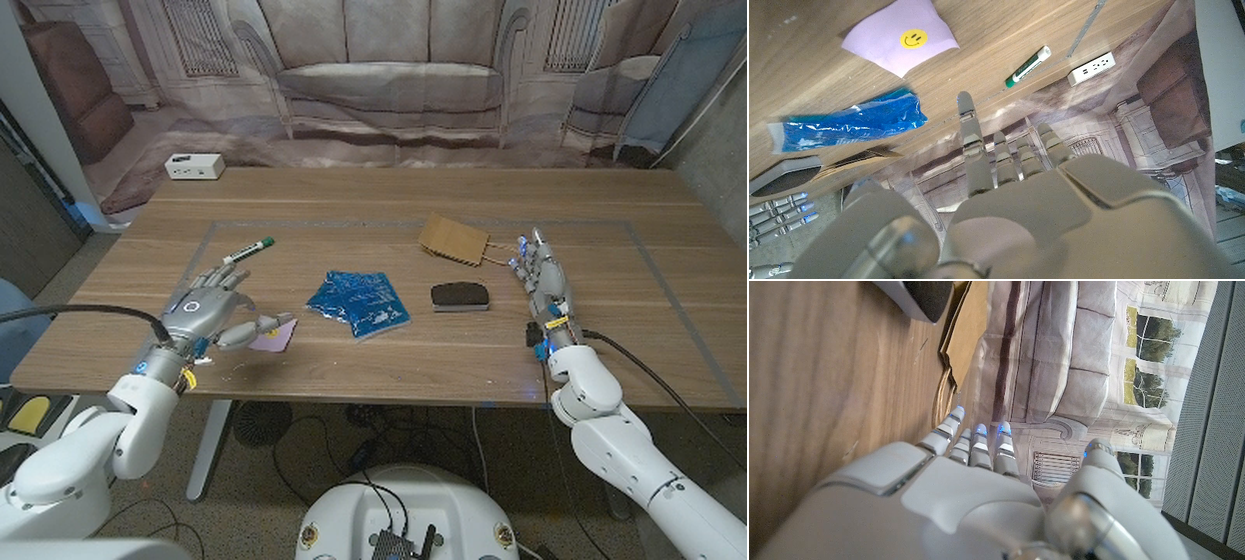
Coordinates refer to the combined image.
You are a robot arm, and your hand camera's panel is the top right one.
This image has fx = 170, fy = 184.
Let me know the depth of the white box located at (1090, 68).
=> That's 60.1 centimetres.
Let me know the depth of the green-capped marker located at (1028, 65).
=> That's 33.4 centimetres.
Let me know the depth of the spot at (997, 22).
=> That's 18.7 centimetres.
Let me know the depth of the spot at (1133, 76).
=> That's 63.0 centimetres.
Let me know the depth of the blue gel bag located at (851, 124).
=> That's 22.7 centimetres.
